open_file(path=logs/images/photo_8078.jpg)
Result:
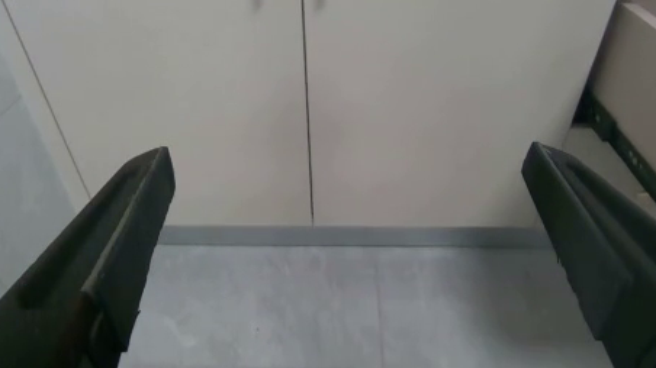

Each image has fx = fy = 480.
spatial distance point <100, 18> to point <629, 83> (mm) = 718
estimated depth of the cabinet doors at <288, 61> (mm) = 675
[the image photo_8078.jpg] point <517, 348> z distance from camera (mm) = 836
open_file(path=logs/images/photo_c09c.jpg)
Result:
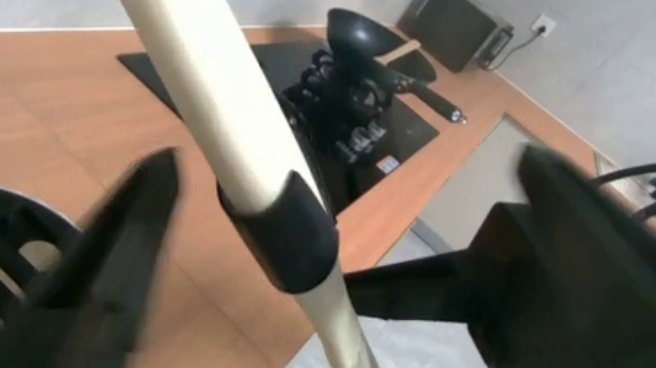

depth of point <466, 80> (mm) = 1693
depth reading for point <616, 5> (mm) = 1579
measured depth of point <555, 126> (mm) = 1708
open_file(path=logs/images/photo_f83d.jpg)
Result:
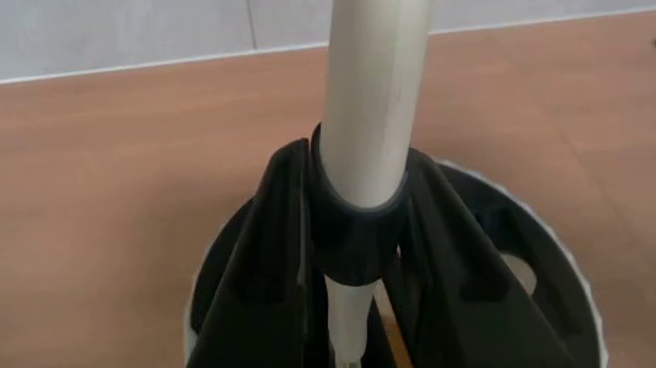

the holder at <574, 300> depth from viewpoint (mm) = 162
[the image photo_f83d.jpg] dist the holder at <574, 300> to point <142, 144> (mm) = 436
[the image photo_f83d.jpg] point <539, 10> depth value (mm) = 640
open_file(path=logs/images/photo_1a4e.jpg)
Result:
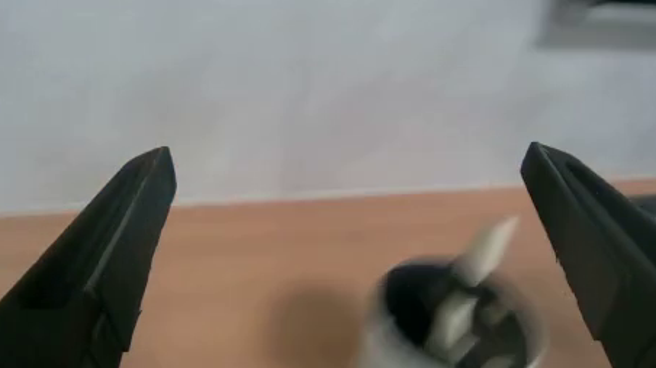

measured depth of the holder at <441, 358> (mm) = 382
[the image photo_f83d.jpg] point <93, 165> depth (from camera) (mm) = 465
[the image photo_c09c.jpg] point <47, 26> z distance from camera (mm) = 684
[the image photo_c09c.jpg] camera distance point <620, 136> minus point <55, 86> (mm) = 1072
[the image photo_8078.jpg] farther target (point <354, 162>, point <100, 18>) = point <354, 162>
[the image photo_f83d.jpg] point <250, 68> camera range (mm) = 574
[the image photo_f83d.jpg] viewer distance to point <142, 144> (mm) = 486
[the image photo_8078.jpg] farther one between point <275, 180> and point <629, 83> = point <275, 180>
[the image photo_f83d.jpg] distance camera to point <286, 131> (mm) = 500
